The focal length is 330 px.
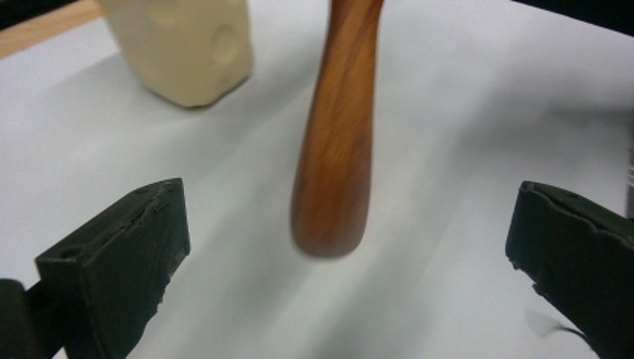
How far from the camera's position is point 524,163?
24.7 centimetres

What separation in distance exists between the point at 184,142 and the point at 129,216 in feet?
0.625

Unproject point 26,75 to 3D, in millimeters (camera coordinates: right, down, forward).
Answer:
(-259, -93, 287)

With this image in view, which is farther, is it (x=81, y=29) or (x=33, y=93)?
(x=81, y=29)

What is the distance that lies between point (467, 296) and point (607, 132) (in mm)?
213

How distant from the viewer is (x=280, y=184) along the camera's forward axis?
0.226 metres

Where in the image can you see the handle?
[337, 150]

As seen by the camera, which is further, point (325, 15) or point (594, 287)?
point (325, 15)

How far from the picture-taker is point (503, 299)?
7.22 inches

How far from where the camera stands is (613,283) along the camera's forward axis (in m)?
0.062

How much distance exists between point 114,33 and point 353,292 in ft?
0.808

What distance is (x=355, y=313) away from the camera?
0.176m

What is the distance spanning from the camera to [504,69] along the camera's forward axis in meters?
0.321

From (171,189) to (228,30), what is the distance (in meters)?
0.192

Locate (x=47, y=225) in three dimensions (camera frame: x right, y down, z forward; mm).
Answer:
(-168, 28, 200)

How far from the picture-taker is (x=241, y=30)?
0.818ft

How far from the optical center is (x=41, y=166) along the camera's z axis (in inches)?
8.92

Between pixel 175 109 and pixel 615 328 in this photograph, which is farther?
pixel 175 109
